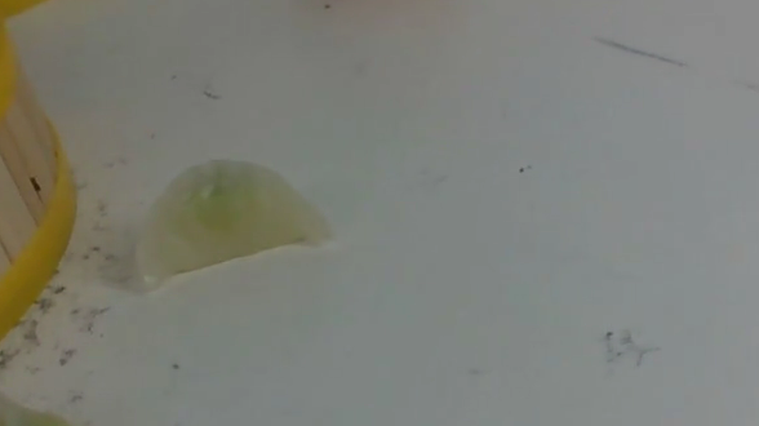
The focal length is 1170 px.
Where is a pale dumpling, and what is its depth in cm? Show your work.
Location: (230, 212)
Edges: (141, 235), (299, 194)
Apparent size = √((299 − 141)² + (235 − 194)²) = 163 px
Real size ≈ 5.1 cm
Distance = focal length × real size / apparent size = 1170 × 5.1 / 163 = 36.6 cm
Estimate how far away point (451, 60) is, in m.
0.445
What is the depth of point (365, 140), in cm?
41.6
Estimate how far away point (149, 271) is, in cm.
37.1
